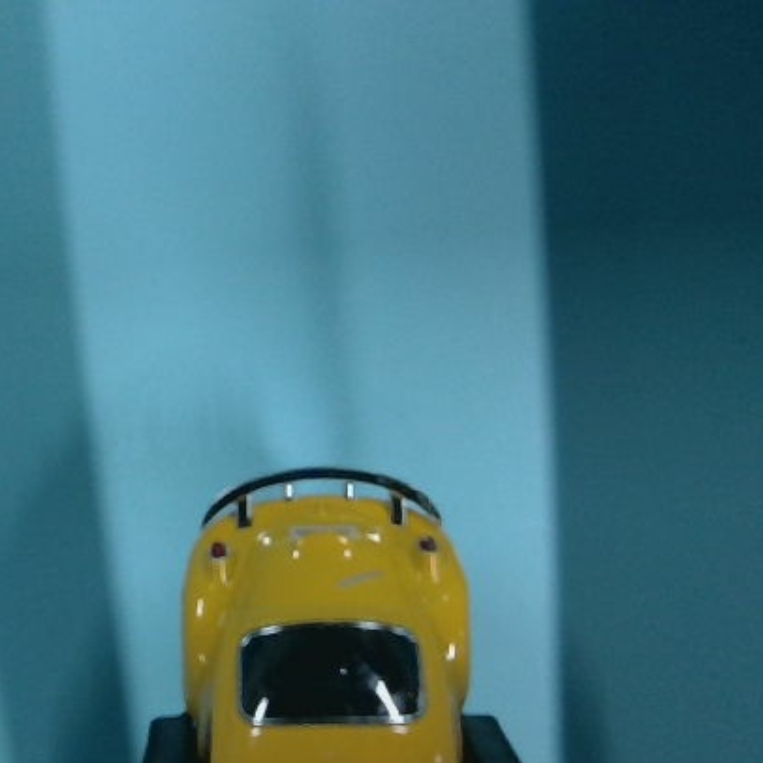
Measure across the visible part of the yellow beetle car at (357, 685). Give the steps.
Physical size ≈ 4.8 cm
Endpoints: (185, 685), (467, 685)
Apparent size = 467 − 185 = 282 px
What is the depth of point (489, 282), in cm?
18.5
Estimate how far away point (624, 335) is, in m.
0.186
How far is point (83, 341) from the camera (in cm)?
18.9
